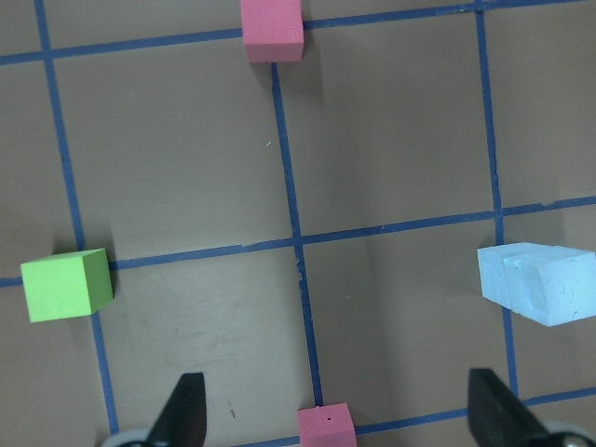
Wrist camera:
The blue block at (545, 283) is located 33.5cm from the end effector's fingertips.
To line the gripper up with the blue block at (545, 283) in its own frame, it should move 21.9cm right and 2.7cm down.
